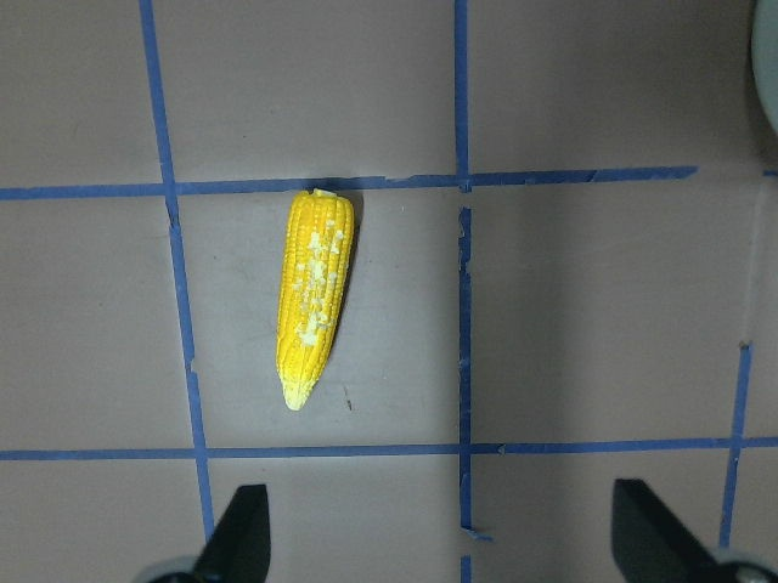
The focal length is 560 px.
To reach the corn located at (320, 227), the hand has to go left.
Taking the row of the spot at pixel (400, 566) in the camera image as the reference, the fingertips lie above it.
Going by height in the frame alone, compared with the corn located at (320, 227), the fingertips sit lower.
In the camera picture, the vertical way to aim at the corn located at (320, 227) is up.
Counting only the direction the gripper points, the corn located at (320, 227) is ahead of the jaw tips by 26.9 cm.
